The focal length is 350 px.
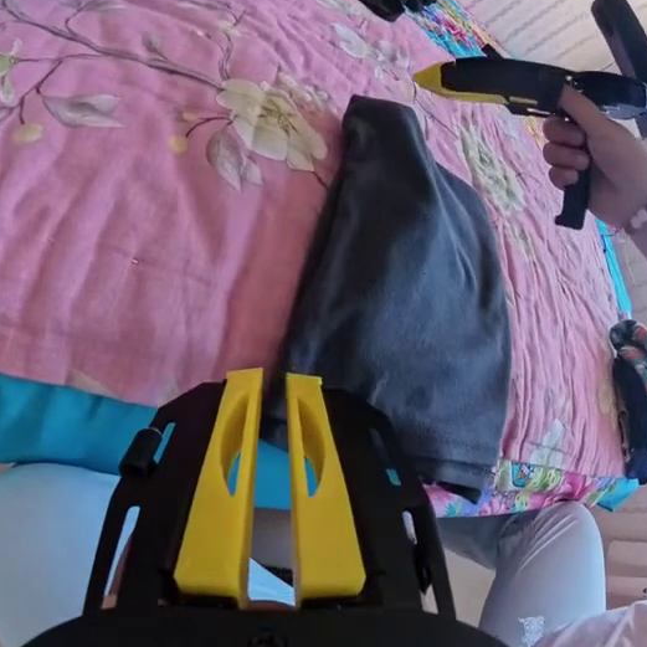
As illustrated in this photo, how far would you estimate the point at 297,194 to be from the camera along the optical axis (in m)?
0.272

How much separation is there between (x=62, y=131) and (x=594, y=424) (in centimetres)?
86.1

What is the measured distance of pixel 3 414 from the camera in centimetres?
15.4

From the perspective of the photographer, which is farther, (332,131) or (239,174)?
(332,131)

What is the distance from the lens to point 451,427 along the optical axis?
29.2 centimetres

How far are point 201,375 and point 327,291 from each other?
106mm

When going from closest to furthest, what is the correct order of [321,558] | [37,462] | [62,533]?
[321,558], [62,533], [37,462]

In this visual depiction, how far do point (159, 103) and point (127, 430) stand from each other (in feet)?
0.794

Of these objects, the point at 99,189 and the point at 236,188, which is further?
the point at 236,188

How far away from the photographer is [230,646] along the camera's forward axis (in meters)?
0.038

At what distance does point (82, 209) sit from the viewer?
0.580 ft

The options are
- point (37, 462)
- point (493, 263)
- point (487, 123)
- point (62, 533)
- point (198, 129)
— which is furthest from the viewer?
point (487, 123)

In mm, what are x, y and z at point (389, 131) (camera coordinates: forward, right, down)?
(321, 68, -191)

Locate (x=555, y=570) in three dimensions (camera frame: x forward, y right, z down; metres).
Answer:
(0.406, 0.395, 0.378)

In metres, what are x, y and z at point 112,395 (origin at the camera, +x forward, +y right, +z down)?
(0.174, -0.121, 0.039)

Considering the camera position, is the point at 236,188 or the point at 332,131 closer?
the point at 236,188

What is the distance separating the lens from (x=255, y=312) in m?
0.226

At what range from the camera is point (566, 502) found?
1.849 feet

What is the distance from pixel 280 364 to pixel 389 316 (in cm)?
9.5

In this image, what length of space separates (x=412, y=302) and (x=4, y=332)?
291mm

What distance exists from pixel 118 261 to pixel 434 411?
262 mm

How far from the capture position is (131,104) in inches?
8.25

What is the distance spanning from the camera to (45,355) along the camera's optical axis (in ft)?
0.513
